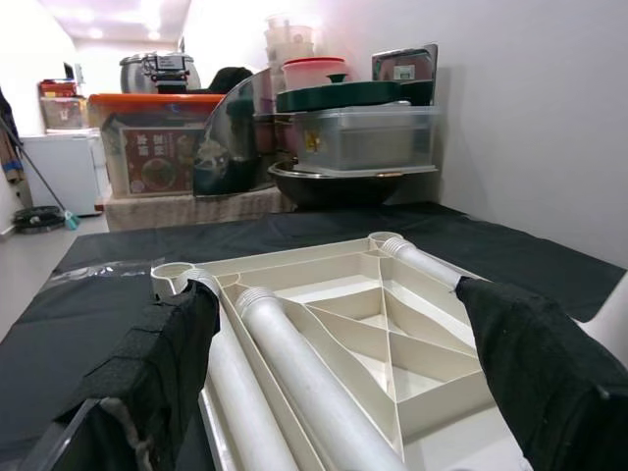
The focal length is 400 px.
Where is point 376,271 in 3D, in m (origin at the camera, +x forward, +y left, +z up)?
(0.572, -0.085, -0.052)

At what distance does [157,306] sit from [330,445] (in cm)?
20.6

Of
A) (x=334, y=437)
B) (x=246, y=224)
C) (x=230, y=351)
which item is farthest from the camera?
(x=246, y=224)

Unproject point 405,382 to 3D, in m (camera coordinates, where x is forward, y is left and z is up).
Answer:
(0.367, -0.082, -0.136)

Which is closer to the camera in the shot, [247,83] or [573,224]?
[573,224]

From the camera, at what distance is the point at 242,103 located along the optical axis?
3.888 ft

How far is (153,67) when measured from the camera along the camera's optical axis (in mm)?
1112

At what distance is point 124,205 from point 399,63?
0.824m

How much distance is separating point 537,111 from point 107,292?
788 millimetres

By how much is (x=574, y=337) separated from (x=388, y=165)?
2.953 feet

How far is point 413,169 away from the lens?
94.8cm

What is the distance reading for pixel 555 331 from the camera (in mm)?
74

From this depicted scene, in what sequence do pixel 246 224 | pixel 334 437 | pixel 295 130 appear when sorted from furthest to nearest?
pixel 295 130, pixel 246 224, pixel 334 437

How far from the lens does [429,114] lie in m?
0.923

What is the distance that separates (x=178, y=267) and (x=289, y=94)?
56.8 centimetres

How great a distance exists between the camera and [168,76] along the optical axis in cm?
111.7

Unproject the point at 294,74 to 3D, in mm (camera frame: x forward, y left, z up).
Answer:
(1270, 71, 516)

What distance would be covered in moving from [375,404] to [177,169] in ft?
3.244

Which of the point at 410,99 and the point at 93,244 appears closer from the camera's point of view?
the point at 93,244

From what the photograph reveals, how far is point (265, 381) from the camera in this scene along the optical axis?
325 mm

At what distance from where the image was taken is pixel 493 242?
72.9 cm

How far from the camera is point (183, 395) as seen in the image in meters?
0.082

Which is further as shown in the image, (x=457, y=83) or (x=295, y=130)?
(x=295, y=130)
